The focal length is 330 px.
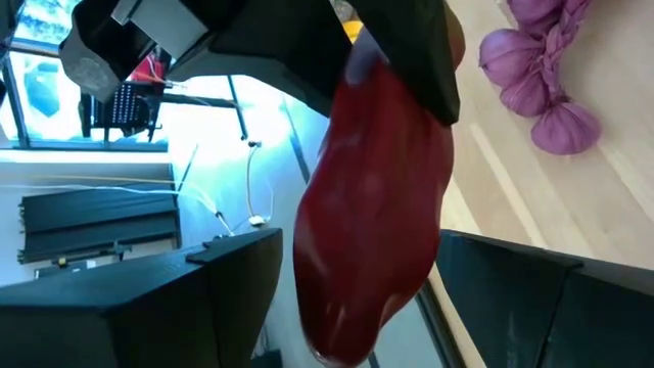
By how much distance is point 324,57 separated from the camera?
12.8 centimetres

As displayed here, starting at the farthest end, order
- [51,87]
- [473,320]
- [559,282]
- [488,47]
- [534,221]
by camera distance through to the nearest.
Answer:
1. [51,87]
2. [534,221]
3. [488,47]
4. [473,320]
5. [559,282]

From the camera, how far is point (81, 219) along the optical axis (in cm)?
315.5

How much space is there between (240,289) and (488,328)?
62 mm

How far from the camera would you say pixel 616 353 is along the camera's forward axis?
0.053m

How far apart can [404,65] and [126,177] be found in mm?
3921

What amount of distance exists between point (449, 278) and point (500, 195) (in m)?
0.310

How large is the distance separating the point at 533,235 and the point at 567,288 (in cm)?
33.0

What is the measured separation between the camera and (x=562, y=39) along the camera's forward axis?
0.277 metres

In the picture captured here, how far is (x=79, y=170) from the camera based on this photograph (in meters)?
3.216

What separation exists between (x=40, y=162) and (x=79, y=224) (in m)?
0.684

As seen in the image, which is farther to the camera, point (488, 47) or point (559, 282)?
point (488, 47)

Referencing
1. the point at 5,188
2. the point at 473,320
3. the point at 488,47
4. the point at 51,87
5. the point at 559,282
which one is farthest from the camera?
the point at 5,188

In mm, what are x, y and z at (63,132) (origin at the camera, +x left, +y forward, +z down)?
(2388, 2936, -502)

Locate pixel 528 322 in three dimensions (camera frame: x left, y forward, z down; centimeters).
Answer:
(-4.2, 6.9, 2.8)

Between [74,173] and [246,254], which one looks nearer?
[246,254]

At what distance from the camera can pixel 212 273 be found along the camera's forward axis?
2.45 inches

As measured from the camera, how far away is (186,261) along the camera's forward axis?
6.3 cm

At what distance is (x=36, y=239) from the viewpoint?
2973 mm

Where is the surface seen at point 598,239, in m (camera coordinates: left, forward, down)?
(-0.244, 0.297, 0.047)

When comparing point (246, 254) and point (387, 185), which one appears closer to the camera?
point (246, 254)

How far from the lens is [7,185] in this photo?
305.4cm
